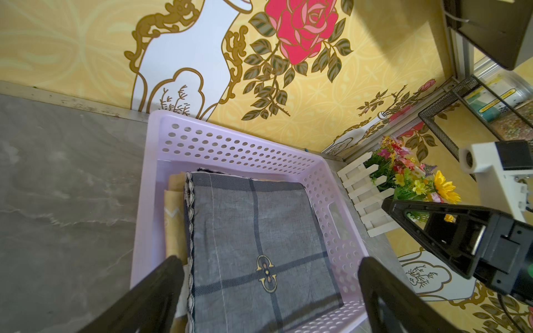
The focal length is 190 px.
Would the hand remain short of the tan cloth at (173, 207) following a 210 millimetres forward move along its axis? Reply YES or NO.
NO

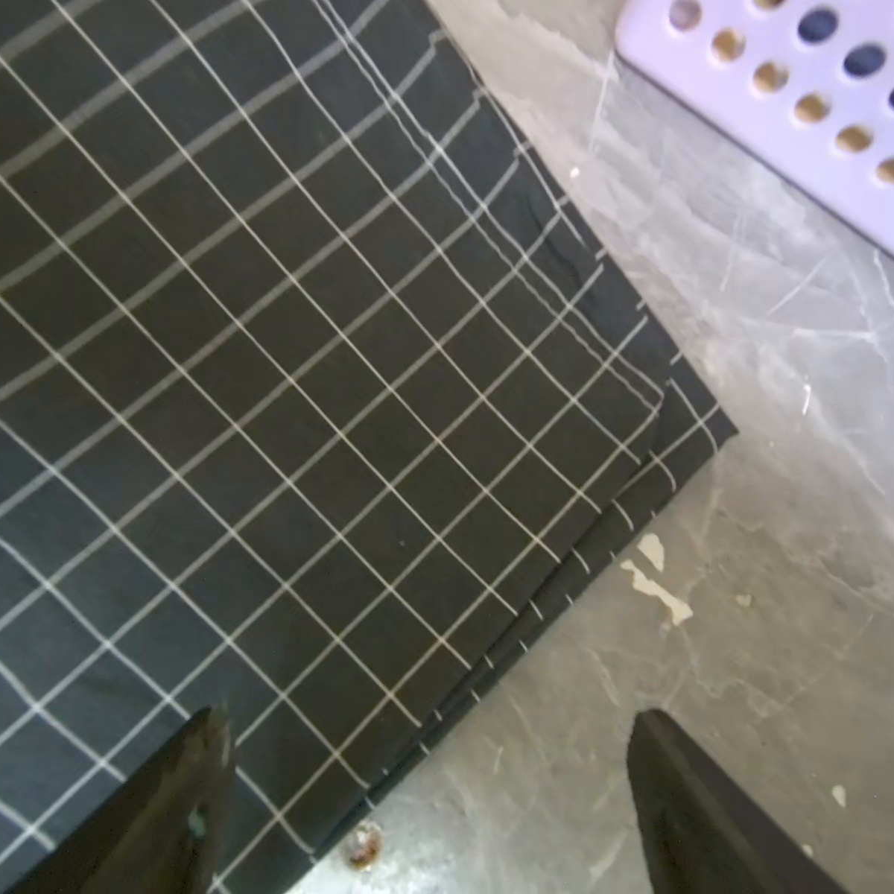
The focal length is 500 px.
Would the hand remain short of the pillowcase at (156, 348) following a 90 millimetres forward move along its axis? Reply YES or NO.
NO

